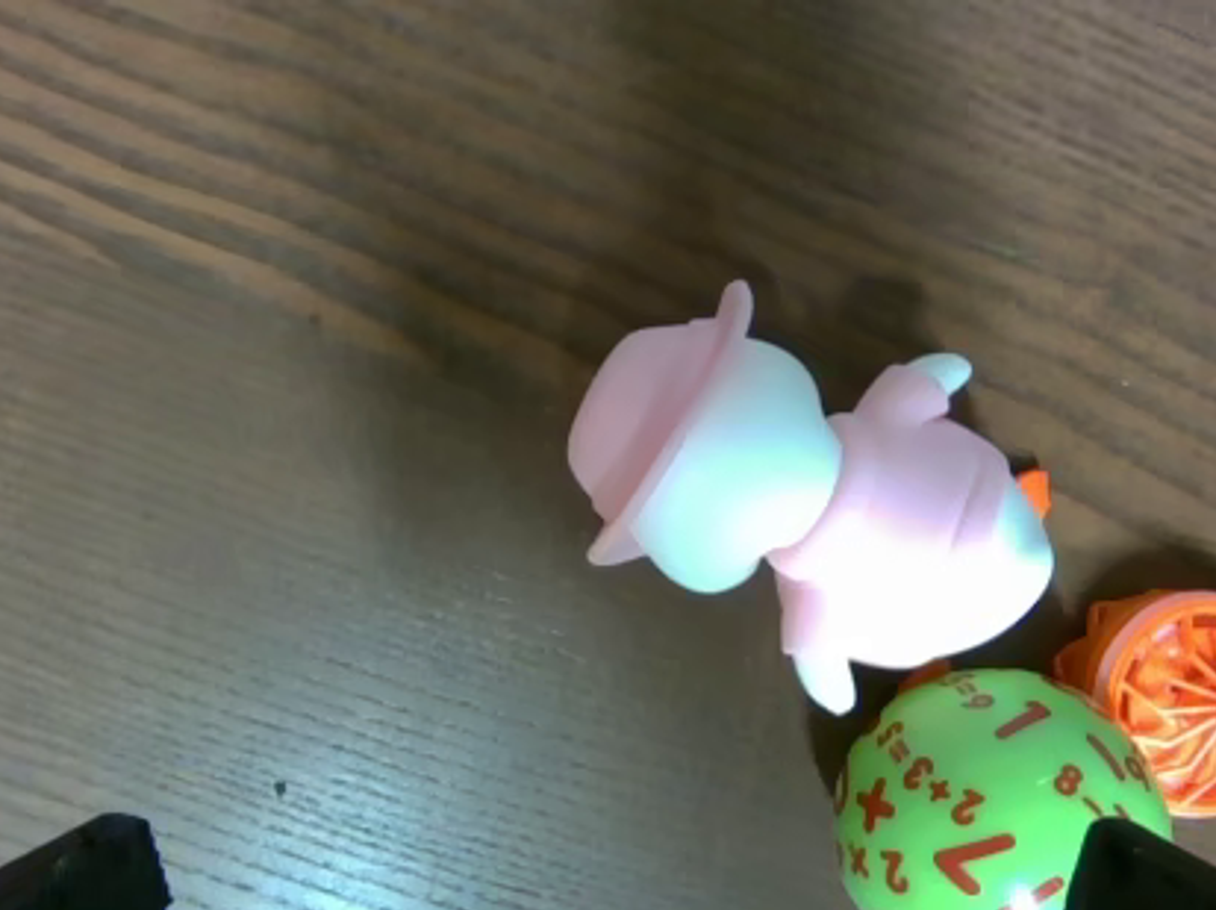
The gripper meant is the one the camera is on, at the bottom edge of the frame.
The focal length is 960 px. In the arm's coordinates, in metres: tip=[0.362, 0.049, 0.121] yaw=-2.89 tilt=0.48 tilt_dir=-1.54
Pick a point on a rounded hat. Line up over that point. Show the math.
Rounded hat: at (646, 410)
Spot straight below the gripper: (528, 681)
Error right in the image ≈ 0.020 m
Error up in the image ≈ 0.058 m
Image right, in the arm's axes = (cos(yaw), sin(yaw)) = (cos(-2.89), sin(-2.89)) = (-0.969, -0.249)
Image up, in the arm's axes = (-sin(yaw), cos(yaw)) = (0.249, -0.969)
Move = error right * image right + error up * image up = 0.020 * (-0.969, -0.249) + 0.058 * (0.249, -0.969) = (-0.005, -0.061) m
Target = tip + move = (0.362, 0.049) + (-0.005, -0.061) = (0.357, -0.012) m
Distance to move = sqrt((-0.005)^2 + (-0.061)^2) = 0.061 m
Already lined up (within 0.02 m)? 0.061 >= 0.02, so no
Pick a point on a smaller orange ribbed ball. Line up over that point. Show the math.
Smaller orange ribbed ball: at (1196, 693)
Spot straight below the gripper: (528, 681)
Error right in the image ≈ 0.150 m
Error up in the image ≈ 0.001 m
Image right, in the arm's axes = (cos(yaw), sin(yaw)) = (cos(-2.89), sin(-2.89)) = (-0.969, -0.249)
Image up, in the arm's axes = (-sin(yaw), cos(yaw)) = (0.249, -0.969)
Move = error right * image right + error up * image up = 0.150 * (-0.969, -0.249) + 0.001 * (0.249, -0.969) = (-0.145, -0.038) m
Target = tip + move = (0.362, 0.049) + (-0.145, -0.038) = (0.217, 0.011) m
Distance to move = sqrt((-0.145)^2 + (-0.038)^2) = 0.150 m
Already lined up (within 0.02 m)? 0.150 >= 0.02, so no
